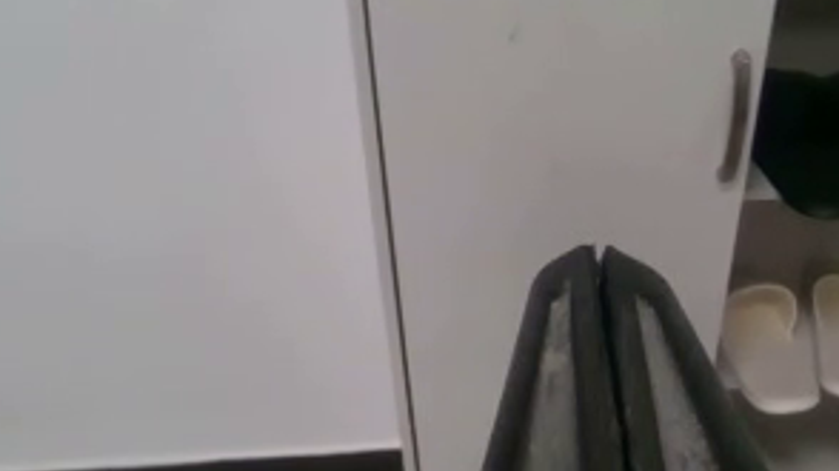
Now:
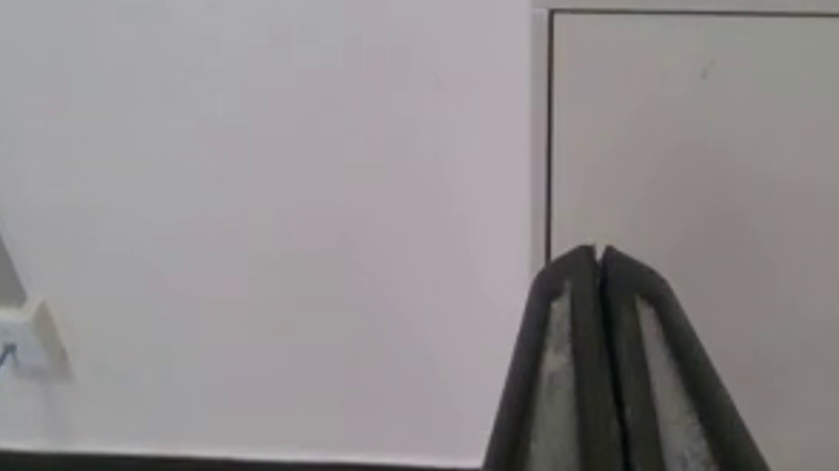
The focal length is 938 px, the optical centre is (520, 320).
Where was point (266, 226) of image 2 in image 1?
[120, 227]
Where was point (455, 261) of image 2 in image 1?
[313, 246]
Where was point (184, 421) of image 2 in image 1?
[55, 434]
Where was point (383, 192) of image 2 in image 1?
[235, 183]
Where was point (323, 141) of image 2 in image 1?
[169, 137]
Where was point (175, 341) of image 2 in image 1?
[37, 352]
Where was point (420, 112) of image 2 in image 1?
[263, 102]
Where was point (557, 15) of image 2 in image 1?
out of view
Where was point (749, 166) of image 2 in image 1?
[563, 121]
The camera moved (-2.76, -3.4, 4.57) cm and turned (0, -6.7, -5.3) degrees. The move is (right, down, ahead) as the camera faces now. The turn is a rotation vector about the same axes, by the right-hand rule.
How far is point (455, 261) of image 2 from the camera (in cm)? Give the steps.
Match in image 1: (313, 246)
Lens distortion: small
With the camera's turn undone = (313, 246) rotated by (0, 6.7, 5.3) degrees = (433, 234)
Parallax in y = 234 − 261 = -27 px
Pixels from centre = 234 − 320 = -86 px
Depth = (focal length × move down − pixels from centre × move ahead) / parallax = (938 × (-3.4) − (-86) × 4.57) / (-27) = (-3189.2 − (-393.02)) / (-27) = -2796.18 / (-27) = 103.6 cm
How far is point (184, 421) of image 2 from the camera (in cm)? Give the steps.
Match in image 1: (55, 434)
Lens distortion: small
With the camera's turn undone = (55, 434) rotated by (0, 6.7, 5.3) degrees = (177, 392)
Parallax in y = 392 − 421 = -29 px
Pixels from centre = 392 − 320 = 72 px
Depth = (focal length × move down − pixels from centre × move ahead) / parallax = (938 × (-3.4) − 72 × 4.57) / (-29) = (-3189.2 − 329.04) / (-29) = -3518.24 / (-29) = 121.3 cm
